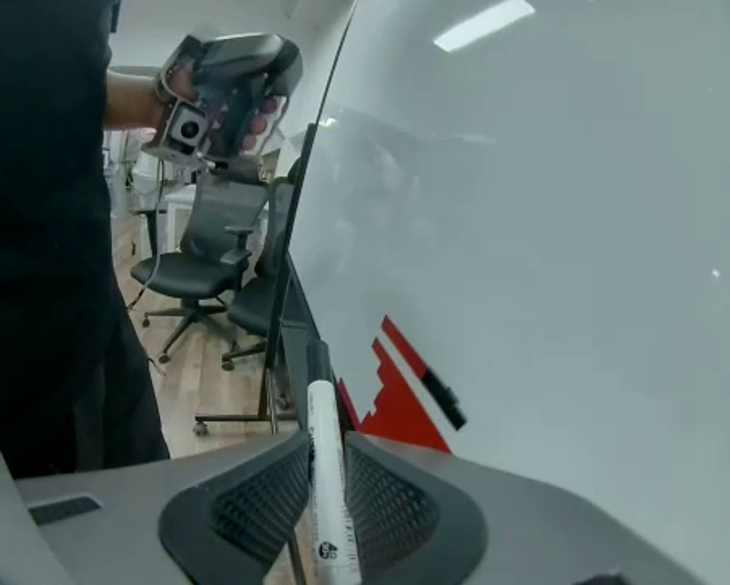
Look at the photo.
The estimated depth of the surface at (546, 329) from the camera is ten centimetres.
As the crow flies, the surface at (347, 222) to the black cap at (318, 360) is twenty-three centimetres.
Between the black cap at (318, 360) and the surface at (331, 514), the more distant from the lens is the black cap at (318, 360).
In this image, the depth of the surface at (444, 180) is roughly eighteen centimetres.
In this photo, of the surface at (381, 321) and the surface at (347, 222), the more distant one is the surface at (347, 222).
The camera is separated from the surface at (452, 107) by seventeen centimetres.
